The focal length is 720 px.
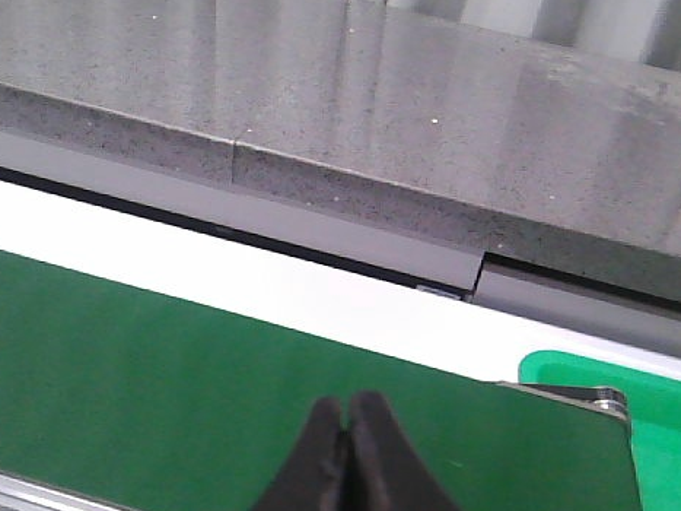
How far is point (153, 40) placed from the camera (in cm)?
75.7

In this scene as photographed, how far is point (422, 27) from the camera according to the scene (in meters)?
1.013

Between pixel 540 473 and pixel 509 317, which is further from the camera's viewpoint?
pixel 509 317

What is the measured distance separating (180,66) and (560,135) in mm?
388

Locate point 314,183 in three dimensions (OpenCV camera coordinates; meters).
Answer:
(-0.021, -0.059, 0.587)

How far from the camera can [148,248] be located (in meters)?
0.599

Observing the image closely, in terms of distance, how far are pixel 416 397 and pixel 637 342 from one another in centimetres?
29.0

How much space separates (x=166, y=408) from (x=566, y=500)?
0.205m

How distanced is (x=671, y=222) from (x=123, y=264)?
44.9 cm

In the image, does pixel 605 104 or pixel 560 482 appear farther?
pixel 605 104

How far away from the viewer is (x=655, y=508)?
45.1cm

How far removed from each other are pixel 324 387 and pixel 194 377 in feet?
0.231

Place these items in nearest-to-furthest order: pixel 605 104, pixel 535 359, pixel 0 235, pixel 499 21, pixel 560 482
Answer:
pixel 560 482 < pixel 535 359 < pixel 0 235 < pixel 605 104 < pixel 499 21

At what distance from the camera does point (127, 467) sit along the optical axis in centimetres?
33.1

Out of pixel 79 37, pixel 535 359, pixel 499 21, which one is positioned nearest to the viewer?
pixel 535 359

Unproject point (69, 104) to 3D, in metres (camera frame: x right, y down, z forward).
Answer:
(-0.224, -0.125, 0.599)

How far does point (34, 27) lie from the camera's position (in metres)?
0.725

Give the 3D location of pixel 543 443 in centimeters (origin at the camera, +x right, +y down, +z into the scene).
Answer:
(10.9, 10.1, 38.8)

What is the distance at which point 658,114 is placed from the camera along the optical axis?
33.51 inches

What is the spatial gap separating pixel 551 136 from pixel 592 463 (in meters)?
0.421

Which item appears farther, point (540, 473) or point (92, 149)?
point (92, 149)

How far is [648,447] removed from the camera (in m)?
0.496

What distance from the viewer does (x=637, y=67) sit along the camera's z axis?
1027mm
